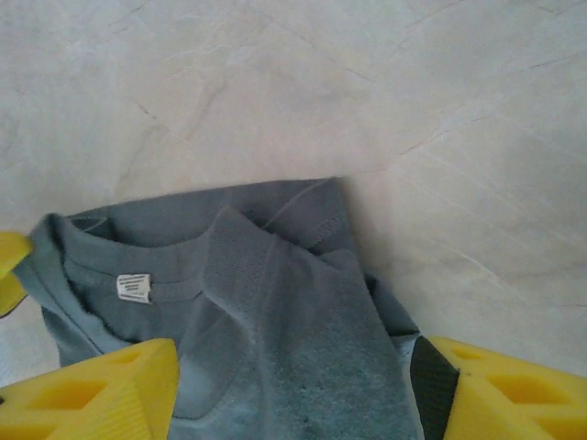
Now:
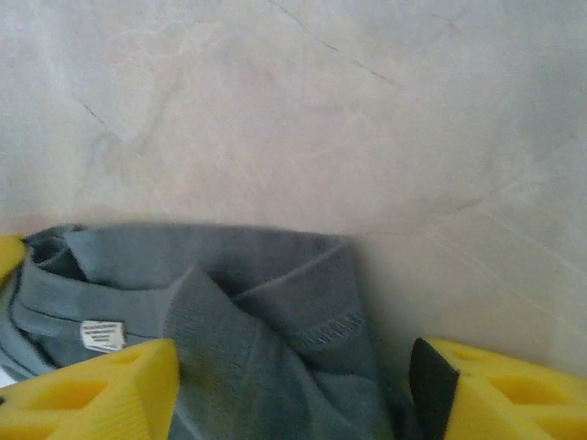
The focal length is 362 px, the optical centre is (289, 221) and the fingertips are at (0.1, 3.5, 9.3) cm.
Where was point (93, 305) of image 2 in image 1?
[127, 262]
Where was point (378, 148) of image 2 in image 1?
[360, 118]
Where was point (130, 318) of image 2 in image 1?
[157, 270]
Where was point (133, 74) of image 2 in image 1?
[187, 81]
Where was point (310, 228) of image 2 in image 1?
[315, 176]
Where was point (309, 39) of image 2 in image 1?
[318, 55]
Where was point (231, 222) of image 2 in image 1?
[257, 181]
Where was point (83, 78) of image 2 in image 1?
[142, 86]
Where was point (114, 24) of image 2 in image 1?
[174, 47]
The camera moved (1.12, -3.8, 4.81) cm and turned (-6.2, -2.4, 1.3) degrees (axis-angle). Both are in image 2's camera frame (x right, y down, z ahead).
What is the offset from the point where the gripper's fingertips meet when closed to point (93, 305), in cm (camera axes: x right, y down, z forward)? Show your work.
In image 1: (127, 262)
Lens distortion: small
With the camera's turn undone = (127, 262) rotated by (6.2, 2.4, -1.3) degrees = (146, 226)
Parallax in y = 226 − 305 = -79 px
Pixels from centre = 226 − 221 = 5 px
Depth = (focal length × move down − pixels from centre × move ahead) / parallax = (362 × (-3.8) − 5 × 4.81) / (-79) = (-1375.6 − 24.05) / (-79) = -1399.65 / (-79) = 17.7 cm
Right of the camera = (x − centre x) × depth / focal length = (93 − 289) × 17.7 / 362 = -9.6 cm
Down from the camera = (y − centre y) × depth / focal length = (305 − 221) × 17.7 / 362 = 4.1 cm
Offset = (right, down, depth) − fingertips = (-9.6, 4.1, 17.7) − (0.1, 3.5, 9.3) = (-9.7, 0.6, 8.4) cm
Would the fingertips close on that exact spot? no
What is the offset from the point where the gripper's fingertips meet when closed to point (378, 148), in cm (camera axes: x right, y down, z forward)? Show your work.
In image 1: (360, 118)
Lens distortion: small
With the camera's turn undone = (360, 118) rotated by (6.2, 2.4, -1.3) degrees = (376, 71)
Parallax in y = 71 − 148 = -77 px
Pixels from centre = 71 − 221 = -150 px
Depth = (focal length × move down − pixels from centre × move ahead) / parallax = (362 × (-3.8) − (-150) × 4.81) / (-77) = (-1375.6 − (-721.5)) / (-77) = -654.1 / (-77) = 8.5 cm
Right of the camera = (x − centre x) × depth / focal length = (378 − 289) × 8.5 / 362 = 2.1 cm
Down from the camera = (y − centre y) × depth / focal length = (148 − 221) × 8.5 / 362 = -1.7 cm
Offset = (right, down, depth) − fingertips = (2.1, -1.7, 8.5) − (0.1, 3.5, 9.3) = (2.0, -5.2, -0.8) cm
Would the fingertips close on that exact spot? no
